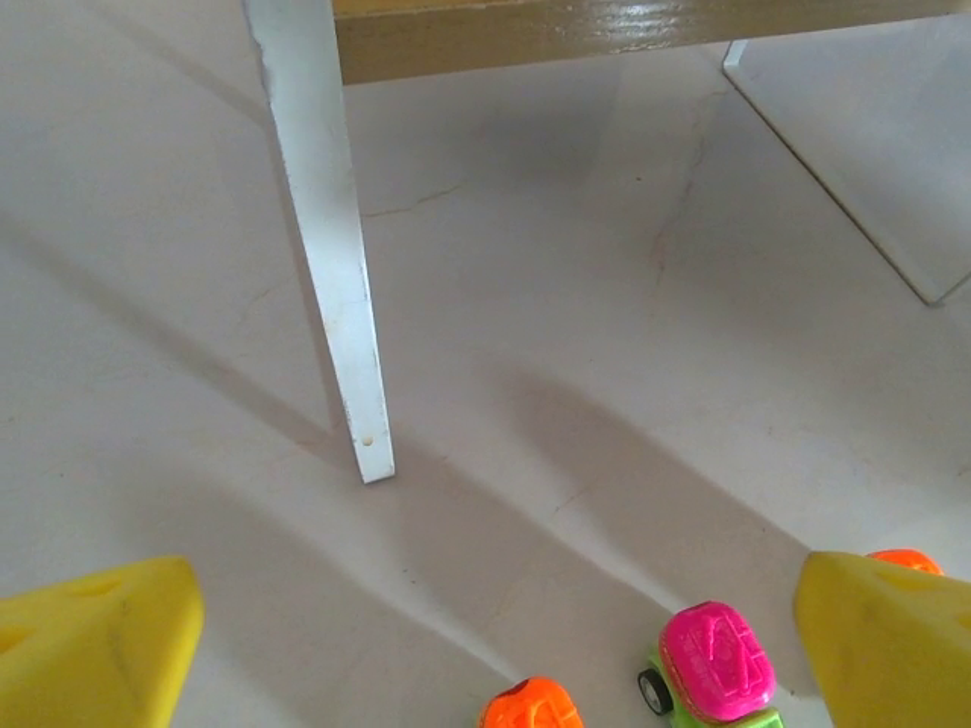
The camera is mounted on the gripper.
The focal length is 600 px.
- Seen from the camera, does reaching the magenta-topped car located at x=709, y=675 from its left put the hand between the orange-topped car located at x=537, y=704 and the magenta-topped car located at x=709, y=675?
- yes
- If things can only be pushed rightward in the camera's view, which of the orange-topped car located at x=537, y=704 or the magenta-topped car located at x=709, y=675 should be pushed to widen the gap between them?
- the magenta-topped car
